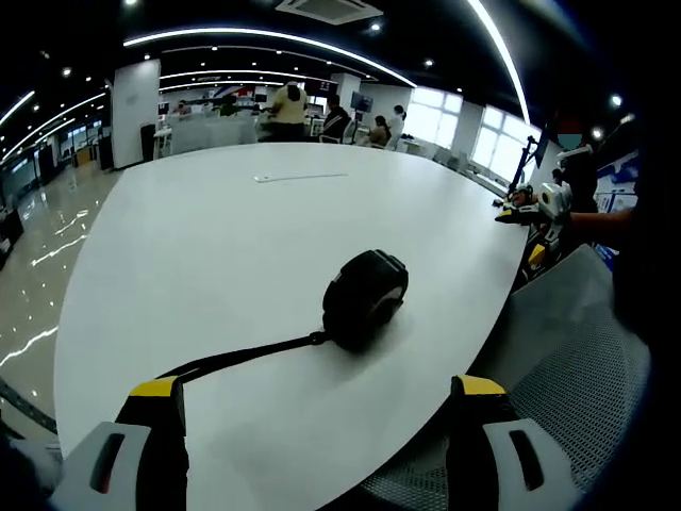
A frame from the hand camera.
**I'd like to know how much farther the point at (217,208) is than the point at (208,399) from where the camera is.**
24.6 cm

